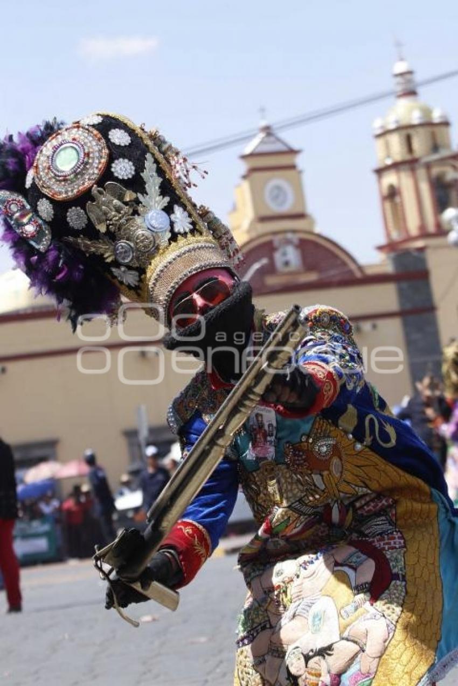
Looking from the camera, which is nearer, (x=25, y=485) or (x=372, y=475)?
(x=372, y=475)

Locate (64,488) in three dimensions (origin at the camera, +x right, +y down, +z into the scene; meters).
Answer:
(-3.71, 3.29, 35.00)

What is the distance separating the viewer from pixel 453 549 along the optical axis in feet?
12.5

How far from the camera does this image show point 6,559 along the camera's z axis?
41.3 feet

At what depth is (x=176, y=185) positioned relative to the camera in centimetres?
384

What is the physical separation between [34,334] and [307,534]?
112ft

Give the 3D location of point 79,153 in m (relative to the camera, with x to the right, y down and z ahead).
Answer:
(-0.36, -0.46, 3.79)

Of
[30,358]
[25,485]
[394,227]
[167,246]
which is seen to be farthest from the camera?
[394,227]

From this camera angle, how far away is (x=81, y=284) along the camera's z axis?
3.95 meters

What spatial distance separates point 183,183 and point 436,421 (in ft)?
38.0

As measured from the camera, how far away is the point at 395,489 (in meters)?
3.76

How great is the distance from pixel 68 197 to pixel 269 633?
1176 mm

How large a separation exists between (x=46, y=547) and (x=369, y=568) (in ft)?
73.0

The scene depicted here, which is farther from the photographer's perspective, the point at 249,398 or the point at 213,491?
the point at 213,491

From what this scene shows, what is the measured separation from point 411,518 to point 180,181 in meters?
1.01

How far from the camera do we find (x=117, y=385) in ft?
125

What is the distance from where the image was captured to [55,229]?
153 inches

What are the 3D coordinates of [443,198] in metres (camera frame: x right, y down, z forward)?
(7.13, -4.81, 51.56)

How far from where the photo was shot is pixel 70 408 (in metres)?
37.6

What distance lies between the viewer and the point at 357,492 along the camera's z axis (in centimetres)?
374

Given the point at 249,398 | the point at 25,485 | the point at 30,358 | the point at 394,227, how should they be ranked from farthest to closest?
the point at 394,227, the point at 30,358, the point at 25,485, the point at 249,398

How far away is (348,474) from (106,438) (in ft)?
112
